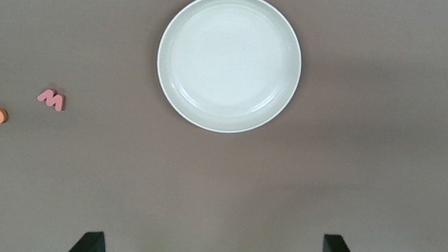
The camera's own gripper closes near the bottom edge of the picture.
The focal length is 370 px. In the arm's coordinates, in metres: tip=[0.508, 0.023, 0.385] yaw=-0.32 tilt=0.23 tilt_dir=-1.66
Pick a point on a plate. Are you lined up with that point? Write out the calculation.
Plate: at (230, 53)
Spot straight below the gripper: (216, 60)
Gap right in the picture ≈ 0.019 m
Gap up in the picture ≈ 0.009 m
Picture right, in the arm's axes = (cos(yaw), sin(yaw)) = (cos(-0.32), sin(-0.32)) = (0.949, -0.315)
Picture up, in the arm's axes = (-sin(yaw), cos(yaw)) = (0.315, 0.949)
Move = gap right × picture right + gap up × picture up = 0.019 × (0.949, -0.315) + 0.009 × (0.315, 0.949) = (0.021, 0.003) m
Target = tip + move = (0.508, 0.023) + (0.021, 0.003) = (0.529, 0.026) m
Distance to move = √(0.021² + 0.003²) = 0.021 m
Lined up (within 0.02 m)? 0.021 ≥ 0.02, so no
